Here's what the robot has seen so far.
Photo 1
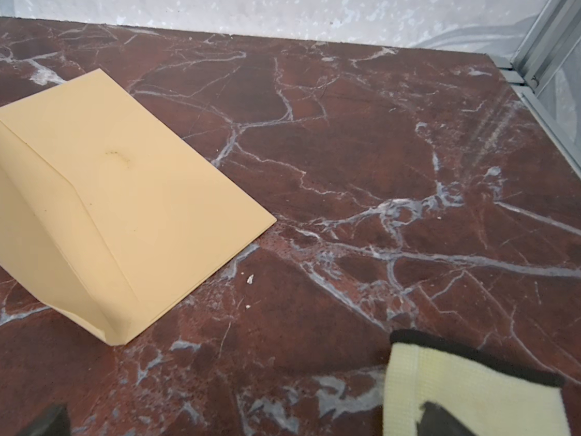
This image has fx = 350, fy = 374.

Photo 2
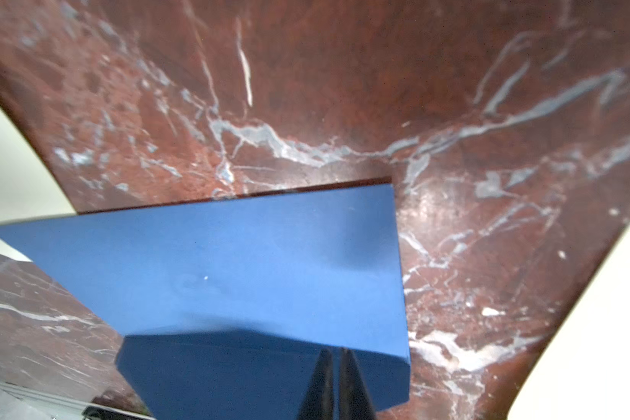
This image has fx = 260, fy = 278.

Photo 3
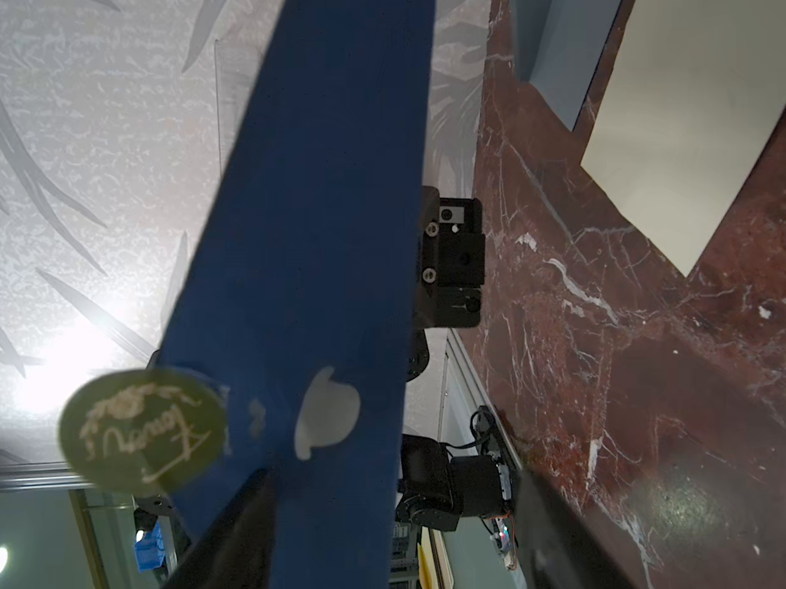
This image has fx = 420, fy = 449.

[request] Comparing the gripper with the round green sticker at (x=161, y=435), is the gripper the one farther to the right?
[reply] Yes.
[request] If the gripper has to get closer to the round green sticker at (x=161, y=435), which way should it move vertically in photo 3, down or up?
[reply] Up.
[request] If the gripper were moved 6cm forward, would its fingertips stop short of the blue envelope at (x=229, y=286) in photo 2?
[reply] No.
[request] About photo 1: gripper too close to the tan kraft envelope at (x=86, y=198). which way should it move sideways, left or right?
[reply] Right.
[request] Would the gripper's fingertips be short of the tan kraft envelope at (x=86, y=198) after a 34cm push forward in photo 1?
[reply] No.
